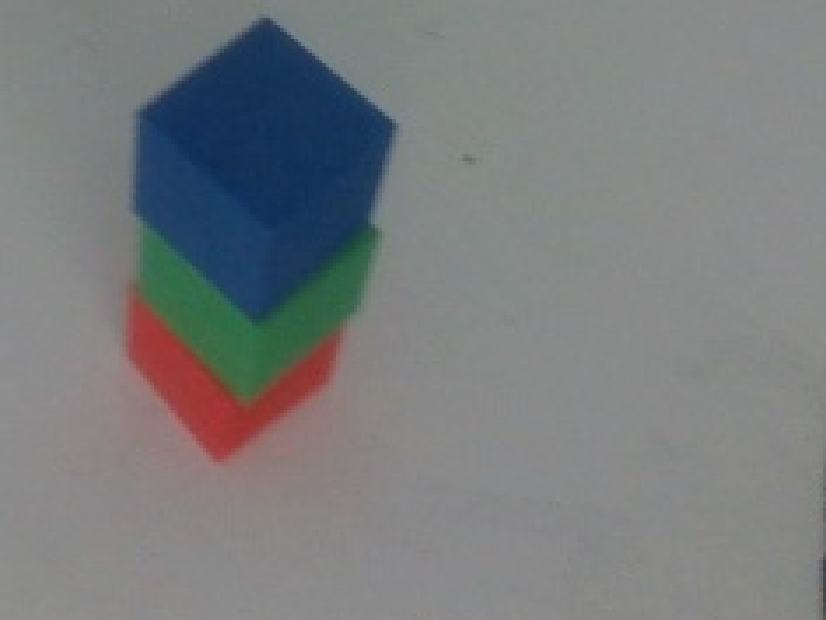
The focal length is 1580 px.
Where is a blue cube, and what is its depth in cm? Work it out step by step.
Pixel: (260, 148)
Edge pixels: (179, 248), (334, 77)
Apparent size = √((334 − 179)² + (248 − 77)²) = 231 px
True size ≈ 6.4 cm
Distance = focal length × true size ÷ apparent size = 1580 × 6.4 ÷ 231 = 43.8 cm
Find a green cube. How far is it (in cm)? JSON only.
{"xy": [246, 345], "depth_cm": 44.8}
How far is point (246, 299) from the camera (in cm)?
43.1
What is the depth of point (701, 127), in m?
0.640
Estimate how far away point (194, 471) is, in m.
0.523
